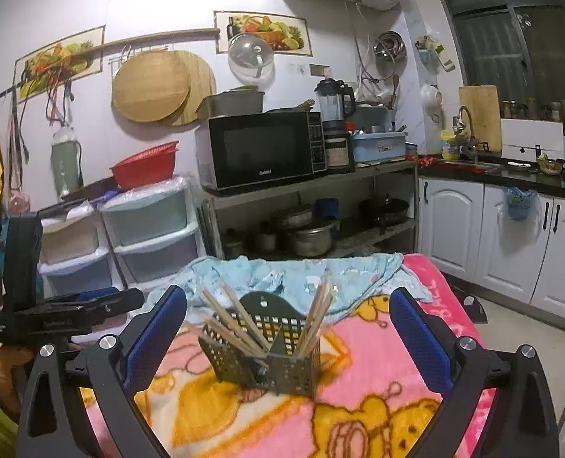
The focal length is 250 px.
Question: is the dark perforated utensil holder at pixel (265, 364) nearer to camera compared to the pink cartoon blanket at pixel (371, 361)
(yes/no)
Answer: Yes.

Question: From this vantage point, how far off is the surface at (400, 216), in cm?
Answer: 133.3 centimeters.

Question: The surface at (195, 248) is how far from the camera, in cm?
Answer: 92.5 centimeters.

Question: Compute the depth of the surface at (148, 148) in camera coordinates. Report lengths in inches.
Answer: 39.6 inches.

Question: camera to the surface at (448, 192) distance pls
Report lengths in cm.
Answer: 116.5 centimeters.

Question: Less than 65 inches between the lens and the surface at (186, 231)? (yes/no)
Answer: Yes.

